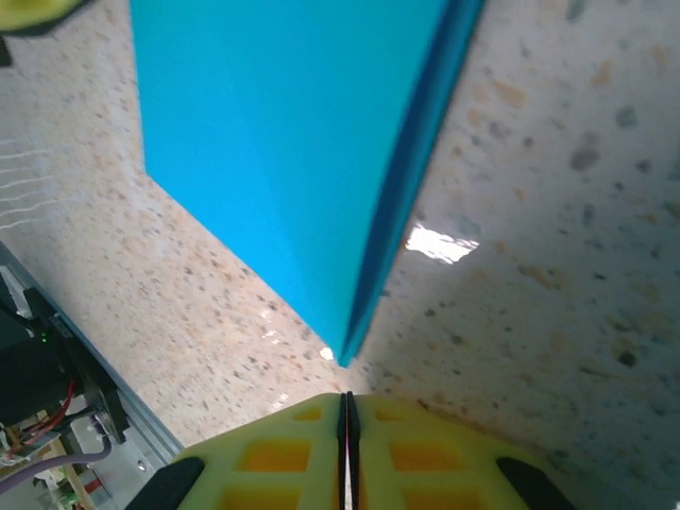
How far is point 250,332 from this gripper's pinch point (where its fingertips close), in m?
0.05

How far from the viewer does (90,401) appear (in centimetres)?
36.9

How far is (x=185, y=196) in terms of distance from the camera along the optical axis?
0.404 ft

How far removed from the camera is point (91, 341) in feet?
1.04

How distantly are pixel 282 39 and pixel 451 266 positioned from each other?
0.05 m

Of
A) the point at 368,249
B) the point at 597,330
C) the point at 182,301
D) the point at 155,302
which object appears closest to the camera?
the point at 597,330

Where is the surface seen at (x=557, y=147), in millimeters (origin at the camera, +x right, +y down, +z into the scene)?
(27, -14, 52)

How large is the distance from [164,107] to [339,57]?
0.07 metres

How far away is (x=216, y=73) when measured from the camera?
91mm

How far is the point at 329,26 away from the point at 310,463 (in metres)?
0.07

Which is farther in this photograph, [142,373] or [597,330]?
[142,373]

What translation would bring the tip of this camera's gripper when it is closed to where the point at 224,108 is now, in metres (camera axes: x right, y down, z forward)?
(-0.028, -0.068, 0.000)

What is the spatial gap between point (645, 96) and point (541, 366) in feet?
0.13

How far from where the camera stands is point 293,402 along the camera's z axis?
0.12 m

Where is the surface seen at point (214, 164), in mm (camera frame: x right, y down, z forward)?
(-32, -24, 105)

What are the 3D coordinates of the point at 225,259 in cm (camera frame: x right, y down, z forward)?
(-3.4, 0.0, 12.1)

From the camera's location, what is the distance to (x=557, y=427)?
66 mm

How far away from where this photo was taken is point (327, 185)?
7.9cm

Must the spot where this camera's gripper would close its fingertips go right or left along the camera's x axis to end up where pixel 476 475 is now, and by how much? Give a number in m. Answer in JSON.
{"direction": "right", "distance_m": 0.017}

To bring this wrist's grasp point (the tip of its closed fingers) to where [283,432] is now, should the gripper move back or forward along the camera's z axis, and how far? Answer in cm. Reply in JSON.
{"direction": "back", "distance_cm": 2.2}

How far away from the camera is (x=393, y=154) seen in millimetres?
66

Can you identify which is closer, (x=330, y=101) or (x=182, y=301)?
(x=330, y=101)

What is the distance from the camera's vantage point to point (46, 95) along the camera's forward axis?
0.588ft

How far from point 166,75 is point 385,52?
7.1cm

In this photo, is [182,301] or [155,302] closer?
[182,301]

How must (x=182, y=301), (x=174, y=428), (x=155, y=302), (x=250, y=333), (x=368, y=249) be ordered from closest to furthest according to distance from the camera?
(x=368, y=249)
(x=250, y=333)
(x=182, y=301)
(x=155, y=302)
(x=174, y=428)

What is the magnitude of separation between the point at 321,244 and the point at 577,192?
0.161ft
